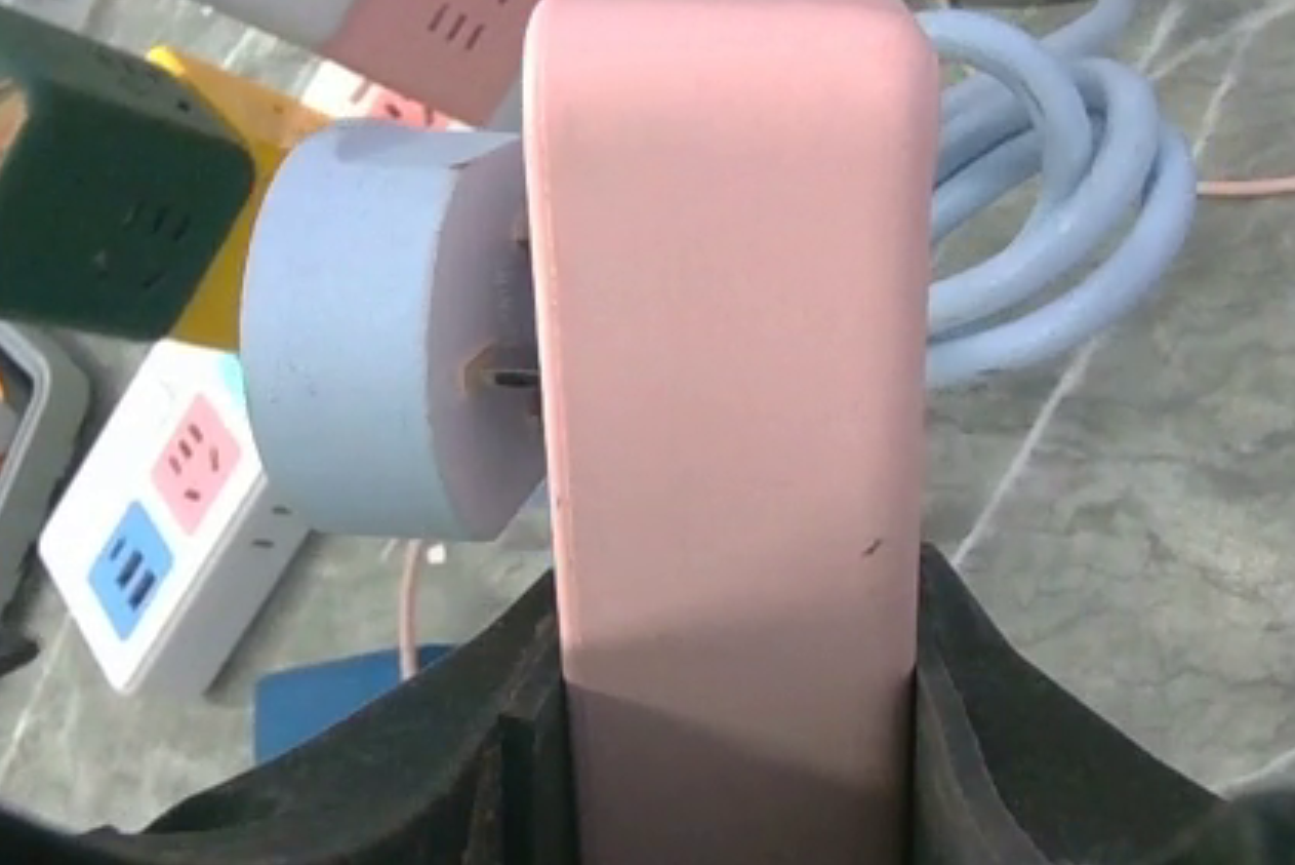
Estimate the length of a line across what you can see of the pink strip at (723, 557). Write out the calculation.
Real size: about 2.7 cm
Endpoints: (555, 557), (918, 557)
Apparent size = 918 - 555 = 363 px
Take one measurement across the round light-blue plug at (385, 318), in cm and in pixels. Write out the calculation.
Real size: about 3.4 cm
Endpoints: (373, 123), (400, 538)
Apparent size = sqrt((400 - 373)^2 + (538 - 123)^2) = 416 px
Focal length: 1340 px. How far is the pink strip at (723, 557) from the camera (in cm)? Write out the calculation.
Depth = focal length * real size / apparent size = 1340 * 2.7 / 363 = 10.0 cm
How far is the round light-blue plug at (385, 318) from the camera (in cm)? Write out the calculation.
Depth = focal length * real size / apparent size = 1340 * 3.4 / 416 = 11.0 cm
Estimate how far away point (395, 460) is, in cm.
10.4
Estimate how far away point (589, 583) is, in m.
0.10
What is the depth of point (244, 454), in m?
0.40
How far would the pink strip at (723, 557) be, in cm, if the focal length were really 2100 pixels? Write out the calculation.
Depth = focal length * real size / apparent size = 2100 * 2.7 / 363 = 15.6 cm
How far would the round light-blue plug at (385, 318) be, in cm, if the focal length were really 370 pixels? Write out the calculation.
Depth = focal length * real size / apparent size = 370 * 3.4 / 416 = 3.0 cm
